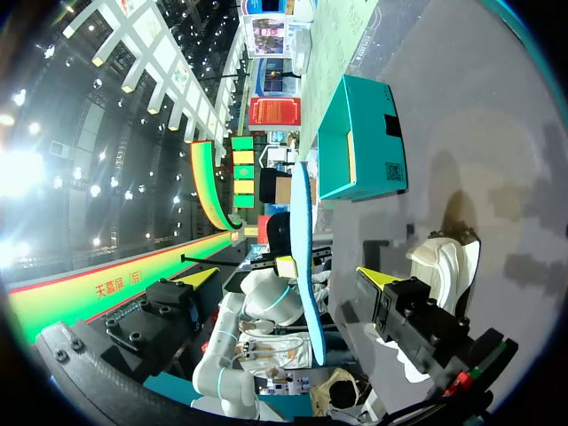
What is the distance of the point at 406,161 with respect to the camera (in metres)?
0.374

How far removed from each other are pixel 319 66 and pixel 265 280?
4.951 m

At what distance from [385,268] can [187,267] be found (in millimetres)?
7848

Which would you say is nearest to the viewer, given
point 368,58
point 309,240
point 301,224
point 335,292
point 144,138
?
point 309,240

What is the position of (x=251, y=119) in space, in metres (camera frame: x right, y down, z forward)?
(-1.496, -3.471, 7.055)

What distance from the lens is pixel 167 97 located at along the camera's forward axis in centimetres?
513.1

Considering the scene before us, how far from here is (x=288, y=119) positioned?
22.629ft

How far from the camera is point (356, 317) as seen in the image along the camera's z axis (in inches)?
22.89

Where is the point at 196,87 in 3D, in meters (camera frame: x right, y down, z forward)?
(-3.925, -5.009, 6.237)

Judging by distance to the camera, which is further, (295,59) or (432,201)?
(295,59)

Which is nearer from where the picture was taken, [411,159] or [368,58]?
[411,159]

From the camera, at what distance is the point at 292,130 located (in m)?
7.294

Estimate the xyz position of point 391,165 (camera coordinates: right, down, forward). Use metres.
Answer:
(0.232, -0.087, 0.371)

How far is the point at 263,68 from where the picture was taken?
20.929 feet

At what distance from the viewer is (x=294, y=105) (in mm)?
6763

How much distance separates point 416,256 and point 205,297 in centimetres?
24.3

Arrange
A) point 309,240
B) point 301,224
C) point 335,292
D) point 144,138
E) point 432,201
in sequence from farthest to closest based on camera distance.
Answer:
point 144,138, point 335,292, point 432,201, point 301,224, point 309,240

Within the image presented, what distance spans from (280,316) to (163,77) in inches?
298.02

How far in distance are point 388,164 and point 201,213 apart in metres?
8.530

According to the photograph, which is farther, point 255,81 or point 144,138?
point 255,81

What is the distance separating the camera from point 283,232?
323 millimetres

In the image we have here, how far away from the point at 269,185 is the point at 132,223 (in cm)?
467.7

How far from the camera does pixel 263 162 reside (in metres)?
7.588
